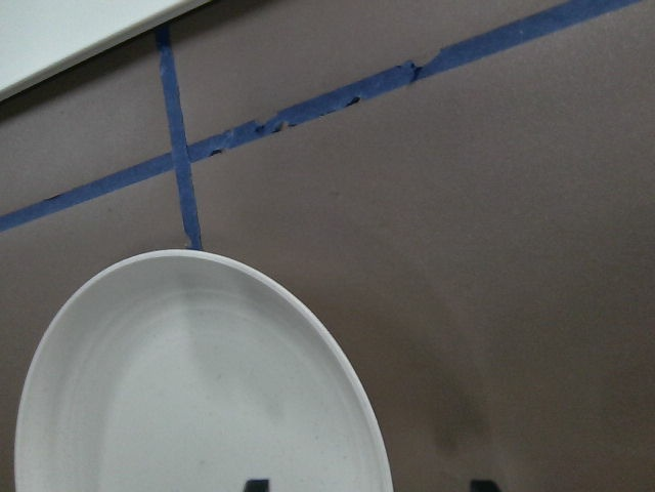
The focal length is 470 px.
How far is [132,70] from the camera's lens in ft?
0.867

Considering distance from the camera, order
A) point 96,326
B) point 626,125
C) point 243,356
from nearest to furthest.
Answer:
point 626,125 < point 243,356 < point 96,326

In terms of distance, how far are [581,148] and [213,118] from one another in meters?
0.169

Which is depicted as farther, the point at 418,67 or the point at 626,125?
the point at 418,67

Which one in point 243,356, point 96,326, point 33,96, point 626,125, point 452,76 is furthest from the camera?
point 33,96

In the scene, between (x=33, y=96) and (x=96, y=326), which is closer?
(x=96, y=326)

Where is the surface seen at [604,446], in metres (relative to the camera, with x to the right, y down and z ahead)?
(0.098, 0.072, 0.168)

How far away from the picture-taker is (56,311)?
274mm

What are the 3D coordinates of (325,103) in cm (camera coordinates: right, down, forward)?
(-0.1, -6.5, 21.8)

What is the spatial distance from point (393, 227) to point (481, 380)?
2.78 inches

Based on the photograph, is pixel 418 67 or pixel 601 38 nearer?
pixel 601 38

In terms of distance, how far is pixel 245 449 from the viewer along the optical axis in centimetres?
21.8

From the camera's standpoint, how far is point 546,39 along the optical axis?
0.606ft

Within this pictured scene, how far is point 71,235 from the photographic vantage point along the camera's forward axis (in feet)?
0.899

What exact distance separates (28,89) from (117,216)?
11.5 centimetres

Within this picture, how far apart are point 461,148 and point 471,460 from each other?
124 millimetres

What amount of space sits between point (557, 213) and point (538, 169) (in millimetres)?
18

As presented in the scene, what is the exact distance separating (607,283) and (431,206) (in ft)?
0.231

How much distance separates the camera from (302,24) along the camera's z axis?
0.740 feet

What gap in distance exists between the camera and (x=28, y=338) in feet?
0.924

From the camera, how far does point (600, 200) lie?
0.571ft

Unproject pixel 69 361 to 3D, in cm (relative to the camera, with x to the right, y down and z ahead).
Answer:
(-13.5, 6.1, 24.6)

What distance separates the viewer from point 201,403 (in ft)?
0.749
